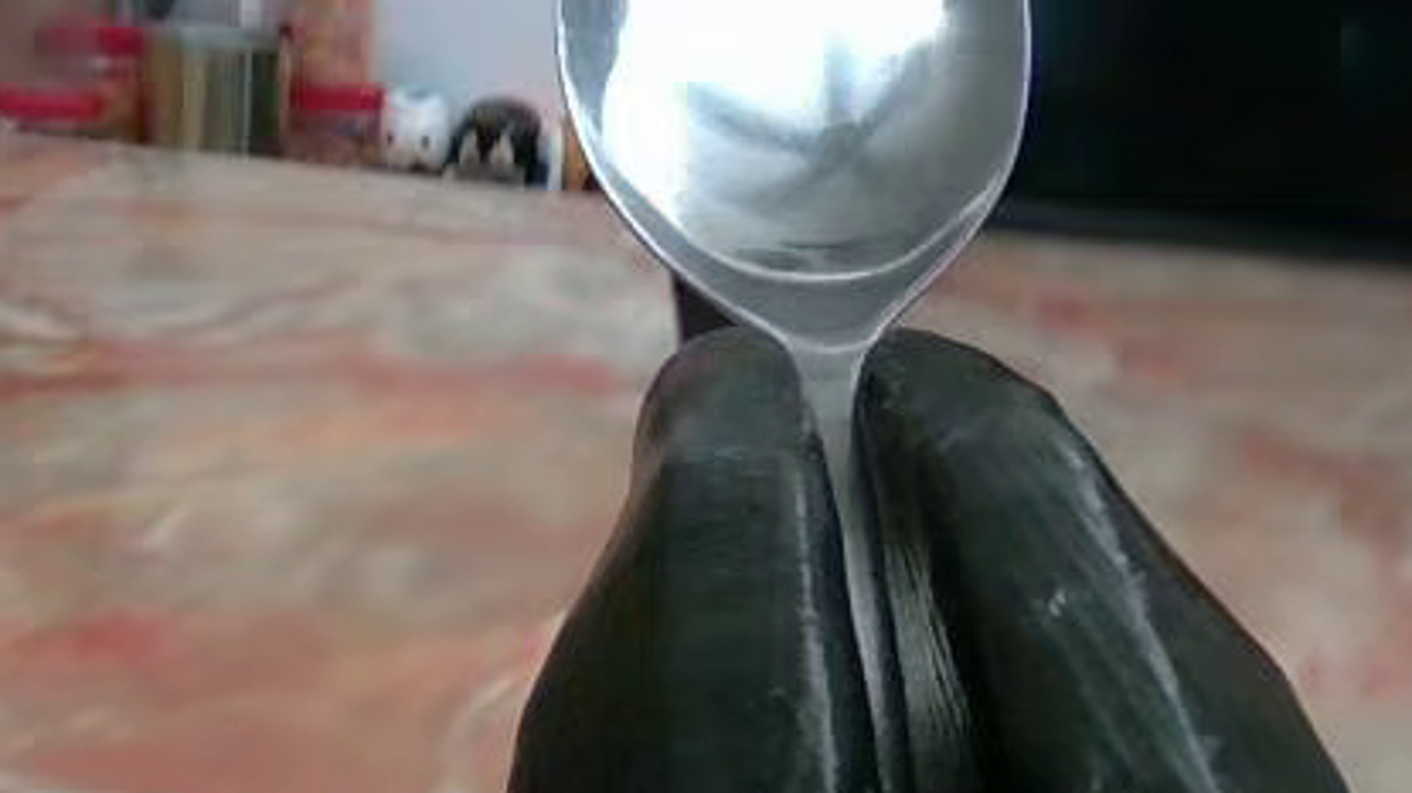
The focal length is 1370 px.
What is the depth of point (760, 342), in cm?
9.8
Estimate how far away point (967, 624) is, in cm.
6.7
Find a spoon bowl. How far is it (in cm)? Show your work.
Pixel: (791, 32)
Endpoints: (563, 32), (1022, 32)
Span in pixels = 1022 - 563 = 459 px
True span ≈ 4.1 cm
Distance = focal length × true span / span in pixels = 1370 × 4.1 / 459 = 12.2 cm
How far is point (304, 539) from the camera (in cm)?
44.3
